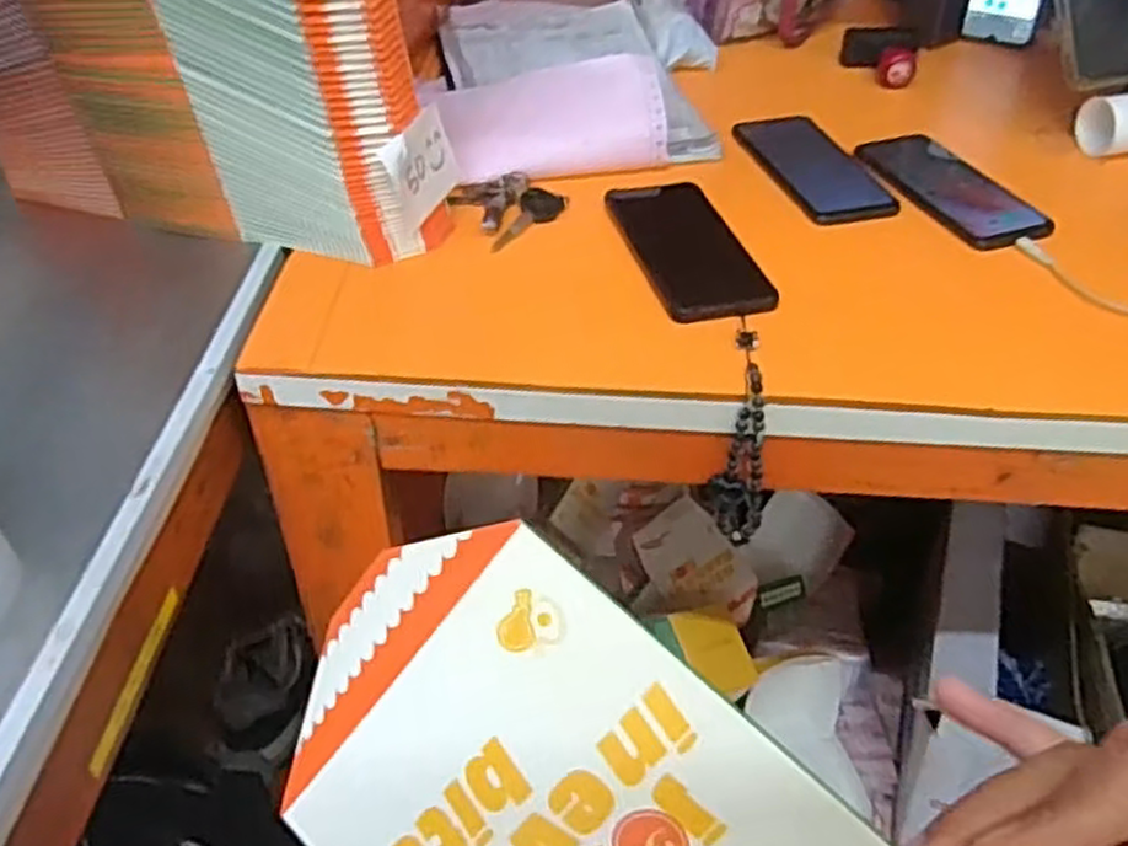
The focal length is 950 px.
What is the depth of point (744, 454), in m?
0.587
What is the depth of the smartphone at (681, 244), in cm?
69.0
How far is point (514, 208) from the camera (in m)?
0.708
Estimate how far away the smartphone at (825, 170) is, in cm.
78.5
